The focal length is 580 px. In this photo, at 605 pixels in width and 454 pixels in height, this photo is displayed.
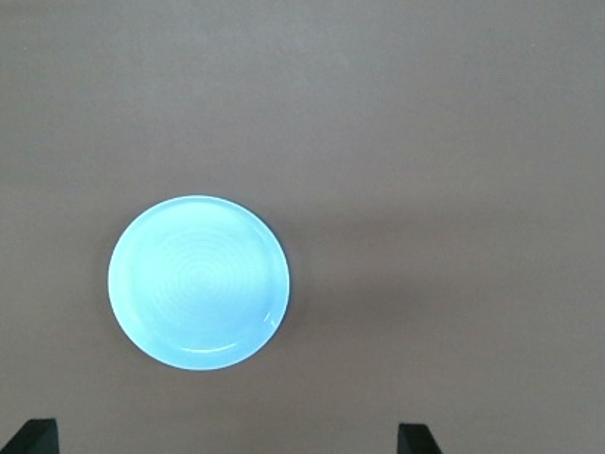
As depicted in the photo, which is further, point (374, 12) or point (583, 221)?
point (583, 221)

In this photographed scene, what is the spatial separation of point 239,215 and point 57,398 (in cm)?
28.5

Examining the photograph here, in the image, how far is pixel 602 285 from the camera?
63.1 centimetres

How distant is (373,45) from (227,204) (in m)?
0.214

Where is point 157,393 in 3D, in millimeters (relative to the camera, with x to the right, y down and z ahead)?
(-159, 182, 621)

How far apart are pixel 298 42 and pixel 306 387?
0.363 metres

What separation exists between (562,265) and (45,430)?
591 millimetres

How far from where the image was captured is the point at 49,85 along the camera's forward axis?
1.825ft

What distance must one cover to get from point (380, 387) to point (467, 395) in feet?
0.317

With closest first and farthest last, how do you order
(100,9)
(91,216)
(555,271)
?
(100,9)
(91,216)
(555,271)

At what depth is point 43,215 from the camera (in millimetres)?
579

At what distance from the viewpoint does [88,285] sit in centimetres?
59.5

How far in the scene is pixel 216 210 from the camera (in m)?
0.587

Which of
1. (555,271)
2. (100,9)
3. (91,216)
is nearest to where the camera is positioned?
(100,9)

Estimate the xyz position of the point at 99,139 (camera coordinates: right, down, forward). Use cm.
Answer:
(-20.5, -8.8, 56.9)

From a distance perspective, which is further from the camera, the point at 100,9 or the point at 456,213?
the point at 456,213

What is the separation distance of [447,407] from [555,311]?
155 mm

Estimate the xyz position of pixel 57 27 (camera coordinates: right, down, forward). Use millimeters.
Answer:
(-239, -195, 548)

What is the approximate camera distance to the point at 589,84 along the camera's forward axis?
1.941 ft

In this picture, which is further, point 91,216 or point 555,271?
point 555,271

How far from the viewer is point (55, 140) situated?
566mm

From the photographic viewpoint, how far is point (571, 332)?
2.094ft

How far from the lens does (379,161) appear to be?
592 millimetres
